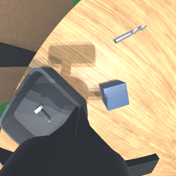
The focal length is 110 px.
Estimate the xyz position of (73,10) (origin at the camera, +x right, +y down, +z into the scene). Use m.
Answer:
(-0.028, -0.147, 0.164)

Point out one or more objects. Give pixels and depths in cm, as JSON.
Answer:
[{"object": "cube", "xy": [114, 94], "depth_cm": 15.9}, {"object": "bolt", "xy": [42, 113], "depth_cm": 18.4}, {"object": "bin", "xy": [35, 97], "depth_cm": 18.9}]

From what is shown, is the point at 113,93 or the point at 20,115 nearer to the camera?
the point at 113,93

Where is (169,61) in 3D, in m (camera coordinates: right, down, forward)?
(0.187, -0.060, 0.190)

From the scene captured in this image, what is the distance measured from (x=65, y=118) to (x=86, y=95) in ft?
0.203

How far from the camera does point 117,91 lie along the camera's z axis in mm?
158

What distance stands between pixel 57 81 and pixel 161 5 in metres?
0.300

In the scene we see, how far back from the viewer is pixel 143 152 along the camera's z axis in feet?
0.770

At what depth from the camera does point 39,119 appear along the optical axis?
0.198m

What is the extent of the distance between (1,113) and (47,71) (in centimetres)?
138.8

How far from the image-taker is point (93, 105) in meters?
0.200

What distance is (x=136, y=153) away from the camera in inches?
9.17

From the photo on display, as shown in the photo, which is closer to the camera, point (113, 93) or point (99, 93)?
point (113, 93)

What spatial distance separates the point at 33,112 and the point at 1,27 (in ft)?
1.513

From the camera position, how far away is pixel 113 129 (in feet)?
0.697

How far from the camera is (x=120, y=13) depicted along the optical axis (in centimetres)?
16.8

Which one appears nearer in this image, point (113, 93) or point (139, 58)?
point (113, 93)

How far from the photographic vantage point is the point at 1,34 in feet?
1.152
